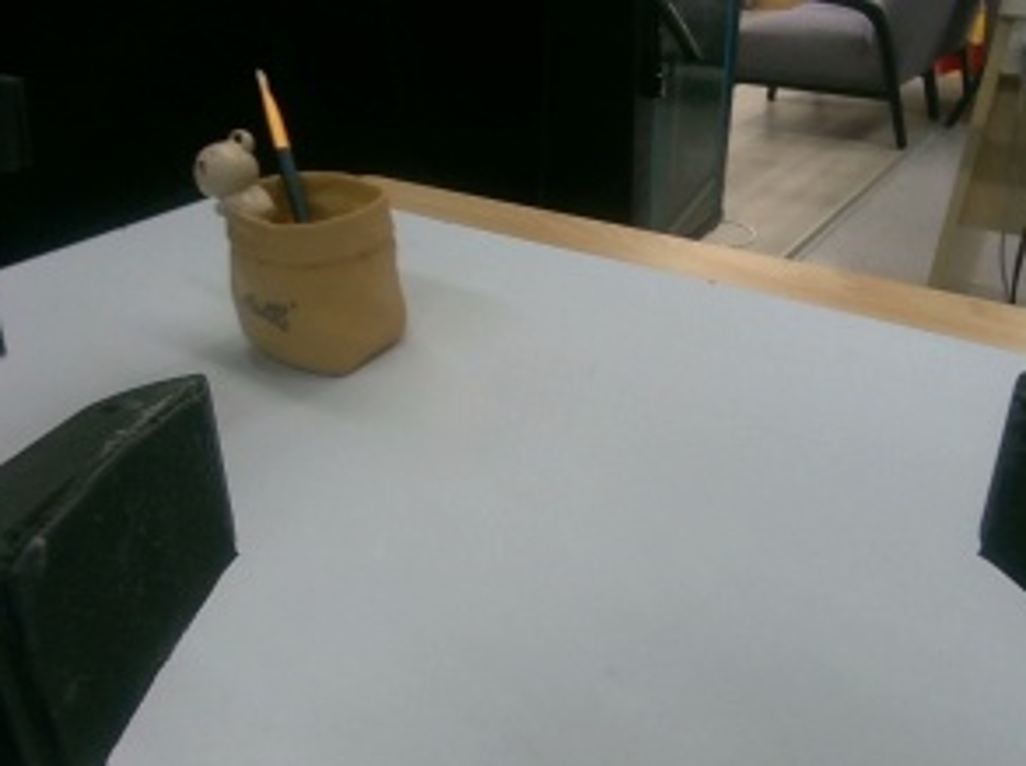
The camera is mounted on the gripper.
Q: For a 20cm opening, is the cup at 320,271 narrow enough? Return a boolean.
A: true
